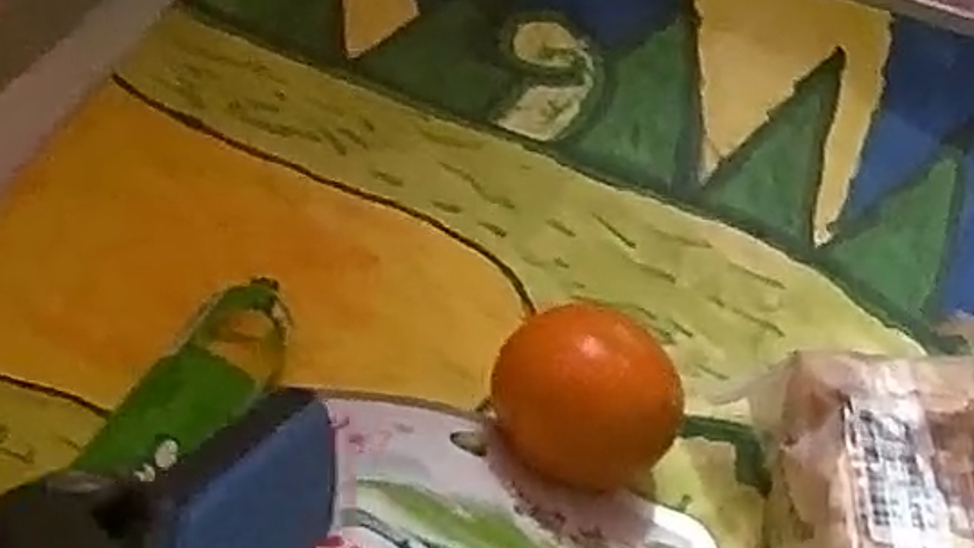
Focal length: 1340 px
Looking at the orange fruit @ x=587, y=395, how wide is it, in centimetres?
I'd say 3.4 cm.
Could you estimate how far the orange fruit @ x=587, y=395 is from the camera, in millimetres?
The camera is 228 mm from the orange fruit @ x=587, y=395.
